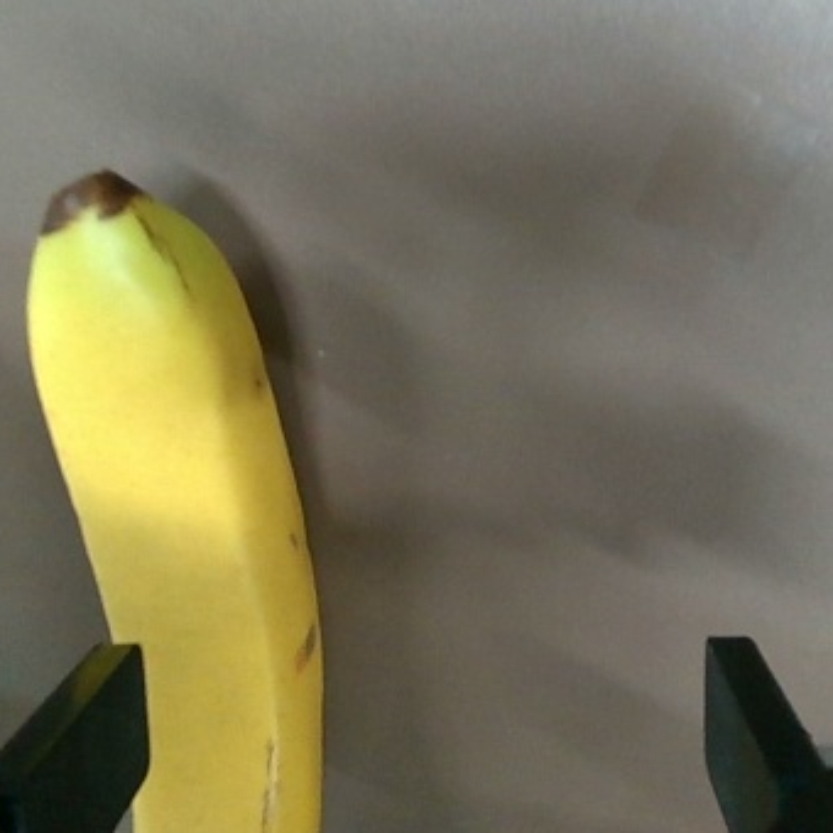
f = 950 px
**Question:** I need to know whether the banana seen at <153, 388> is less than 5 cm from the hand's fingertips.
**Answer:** no

